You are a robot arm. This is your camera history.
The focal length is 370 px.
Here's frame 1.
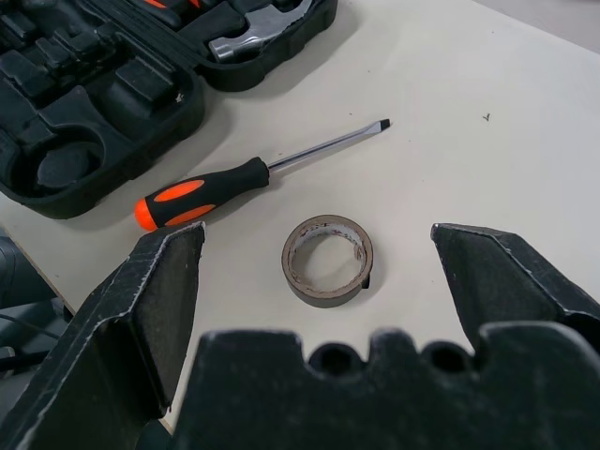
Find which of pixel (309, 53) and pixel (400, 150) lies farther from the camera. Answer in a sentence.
That would be pixel (309, 53).
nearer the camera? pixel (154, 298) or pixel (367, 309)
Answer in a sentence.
It looks like pixel (154, 298) is nearer.
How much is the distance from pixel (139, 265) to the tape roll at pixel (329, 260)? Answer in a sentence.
I'd say 15.1 centimeters.
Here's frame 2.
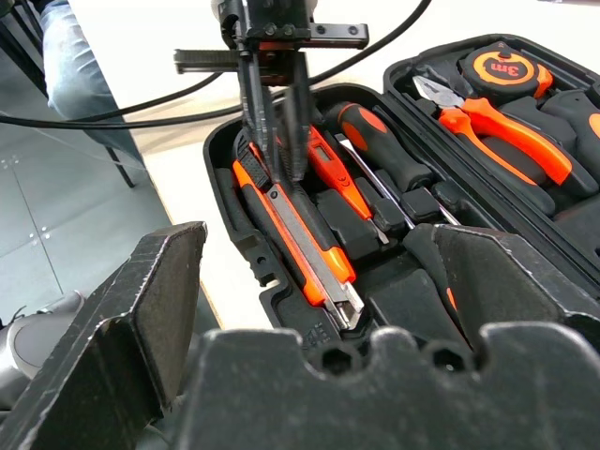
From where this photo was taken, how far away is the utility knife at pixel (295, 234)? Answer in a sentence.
I'd estimate 21.9 centimeters.
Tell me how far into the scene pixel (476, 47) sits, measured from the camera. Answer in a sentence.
It's about 31.4 centimeters away.
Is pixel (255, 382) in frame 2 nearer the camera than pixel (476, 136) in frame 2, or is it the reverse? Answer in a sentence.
The closer one is pixel (255, 382) in frame 2.
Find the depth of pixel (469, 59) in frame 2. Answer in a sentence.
That's 30.0 centimeters.
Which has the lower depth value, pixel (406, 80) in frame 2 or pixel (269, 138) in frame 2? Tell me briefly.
Pixel (269, 138) in frame 2, it seems.
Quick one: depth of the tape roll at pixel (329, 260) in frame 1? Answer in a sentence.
It's 21.1 centimeters away.
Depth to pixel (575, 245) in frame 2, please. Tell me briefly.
19.6 centimeters from the camera.
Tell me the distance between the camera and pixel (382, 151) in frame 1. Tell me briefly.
Maybe 23.9 centimeters.
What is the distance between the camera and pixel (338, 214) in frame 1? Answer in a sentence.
Its depth is about 22.7 centimeters.
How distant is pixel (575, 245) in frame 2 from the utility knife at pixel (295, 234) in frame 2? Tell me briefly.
roughly 14.9 centimeters
